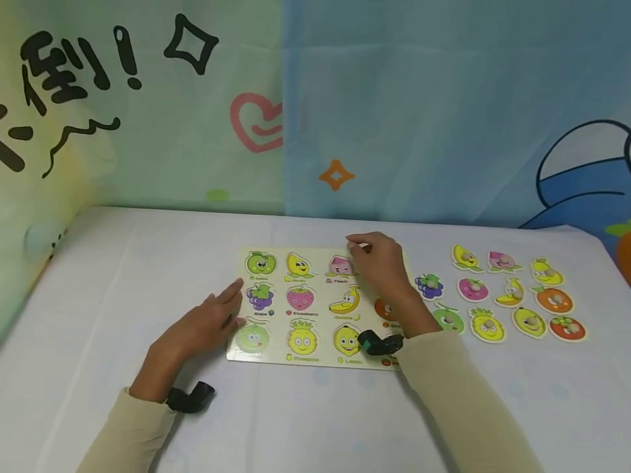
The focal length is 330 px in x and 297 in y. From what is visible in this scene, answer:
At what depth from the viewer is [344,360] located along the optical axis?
48.7cm

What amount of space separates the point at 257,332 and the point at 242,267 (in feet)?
0.43

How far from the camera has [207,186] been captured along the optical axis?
60.8 centimetres

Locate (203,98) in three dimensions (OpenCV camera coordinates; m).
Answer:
(-0.164, -0.226, 0.460)

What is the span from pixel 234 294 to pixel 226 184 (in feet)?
0.77

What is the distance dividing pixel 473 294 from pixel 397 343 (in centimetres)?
20.2

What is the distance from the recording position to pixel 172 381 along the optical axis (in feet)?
1.25

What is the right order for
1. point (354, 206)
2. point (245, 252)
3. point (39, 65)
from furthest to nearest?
1. point (354, 206)
2. point (245, 252)
3. point (39, 65)

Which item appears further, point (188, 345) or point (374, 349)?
point (374, 349)

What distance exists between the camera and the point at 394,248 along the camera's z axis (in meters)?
0.50

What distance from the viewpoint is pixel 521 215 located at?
70.6 cm

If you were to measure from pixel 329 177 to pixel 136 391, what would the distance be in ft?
1.54

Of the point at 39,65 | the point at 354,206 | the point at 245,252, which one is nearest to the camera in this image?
the point at 39,65

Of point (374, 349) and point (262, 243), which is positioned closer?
point (374, 349)

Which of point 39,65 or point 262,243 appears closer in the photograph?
point 39,65

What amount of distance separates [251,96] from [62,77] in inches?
10.68

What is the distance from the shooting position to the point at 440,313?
1.826 ft

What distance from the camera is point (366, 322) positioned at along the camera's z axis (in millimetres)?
528

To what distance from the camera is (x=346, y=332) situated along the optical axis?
51.7cm

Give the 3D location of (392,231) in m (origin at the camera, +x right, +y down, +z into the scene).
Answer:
(0.146, -0.010, 0.668)

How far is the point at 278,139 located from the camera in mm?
526

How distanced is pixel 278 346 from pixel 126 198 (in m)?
0.42

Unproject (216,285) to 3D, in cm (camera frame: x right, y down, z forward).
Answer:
(-17.1, 9.4, 54.4)
